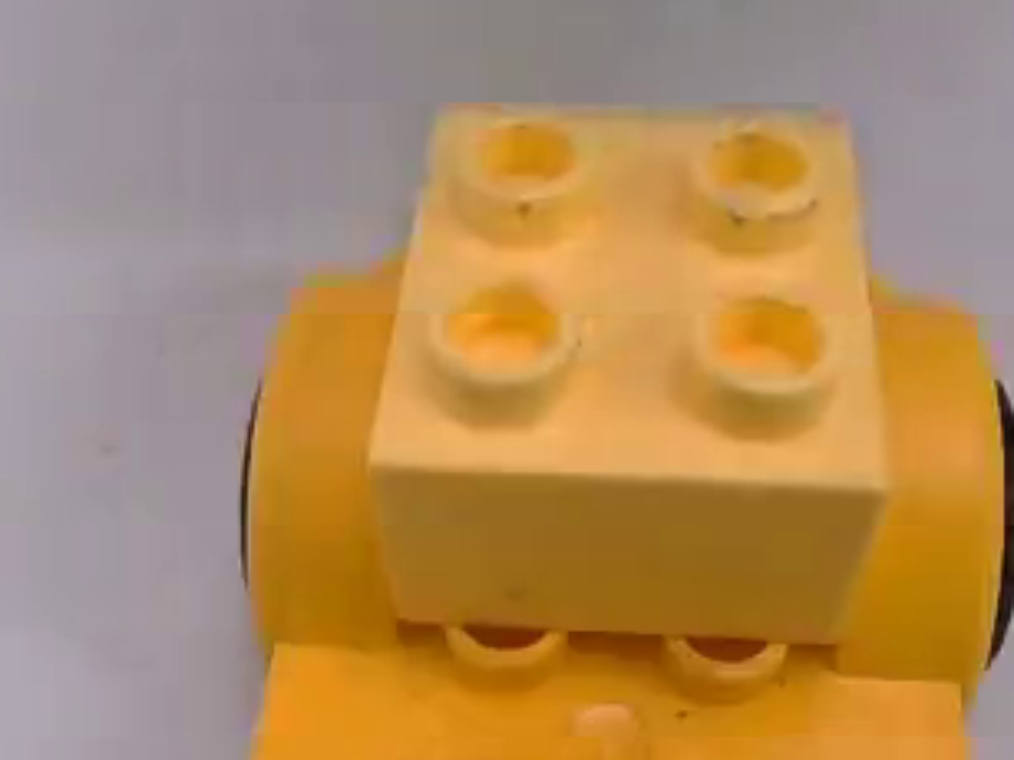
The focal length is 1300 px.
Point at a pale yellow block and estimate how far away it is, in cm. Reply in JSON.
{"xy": [635, 375], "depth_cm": 8.4}
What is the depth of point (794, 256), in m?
0.09
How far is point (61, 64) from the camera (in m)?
0.16
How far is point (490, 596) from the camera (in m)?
0.09
